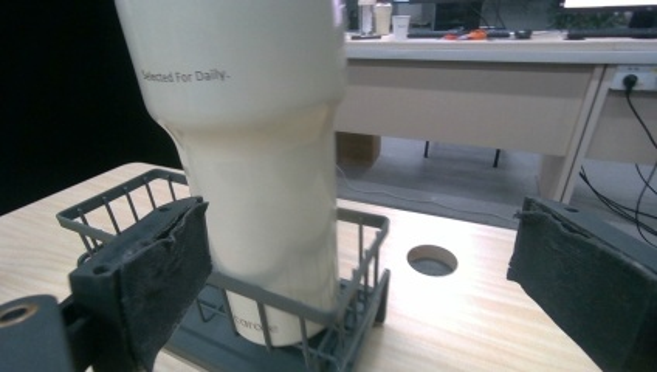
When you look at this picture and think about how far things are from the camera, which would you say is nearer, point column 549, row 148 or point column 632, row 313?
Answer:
point column 632, row 313
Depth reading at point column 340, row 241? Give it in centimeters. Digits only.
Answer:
38.4
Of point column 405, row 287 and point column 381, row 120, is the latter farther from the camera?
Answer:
yes
